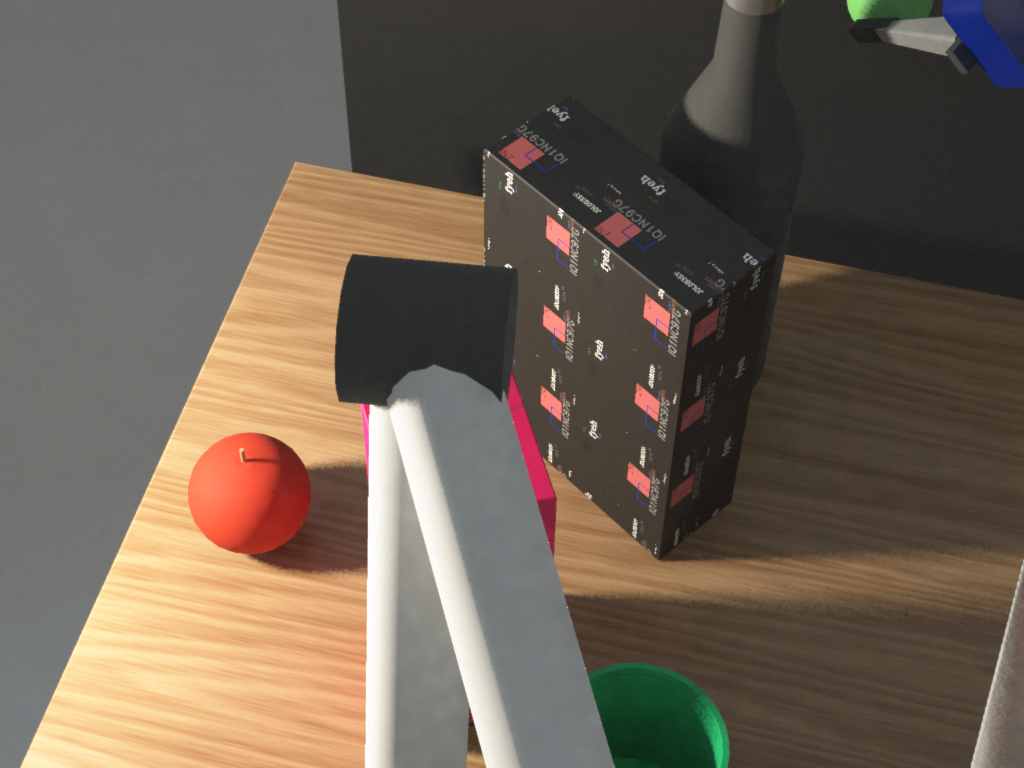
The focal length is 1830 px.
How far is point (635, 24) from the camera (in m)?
1.225
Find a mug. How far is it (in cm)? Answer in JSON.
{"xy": [658, 718], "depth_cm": 90.9}
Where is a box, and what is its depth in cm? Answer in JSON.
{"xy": [626, 320], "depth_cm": 90.6}
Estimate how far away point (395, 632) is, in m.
0.679
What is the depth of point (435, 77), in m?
1.309
